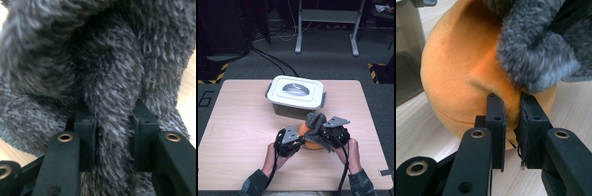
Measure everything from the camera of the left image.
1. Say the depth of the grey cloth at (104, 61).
Maybe 7.8 cm.
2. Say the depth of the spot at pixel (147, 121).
Maybe 7.4 cm.
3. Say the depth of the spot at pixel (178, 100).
Maybe 26.4 cm.
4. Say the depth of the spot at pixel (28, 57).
Maybe 6.9 cm.
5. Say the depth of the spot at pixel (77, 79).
Maybe 8.3 cm.
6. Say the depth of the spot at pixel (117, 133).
Maybe 7.7 cm.
